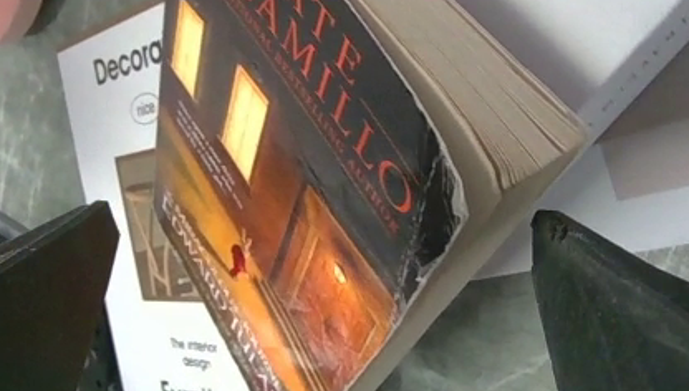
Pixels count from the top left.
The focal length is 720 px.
How far does the camera sit from the point at (x=371, y=139)? In cm, please. Say it as you would aloud.
sixteen centimetres

What's the depth of the point at (x=43, y=116) in this frame? In cm, please. Say it as you would aloud.
fifty-two centimetres

the depth at the point at (x=588, y=67)? In cm, please. Say it as you would aloud.
fifteen centimetres

Tell me if the point at (x=260, y=90) is farther away than the point at (x=600, y=388).
yes

For the point at (x=608, y=181) and the point at (x=103, y=138), which is farther from the camera?
the point at (x=103, y=138)

need distance the point at (x=600, y=388) to the point at (x=588, y=67)
In cm, please. Say it as you would aloud.
seven centimetres

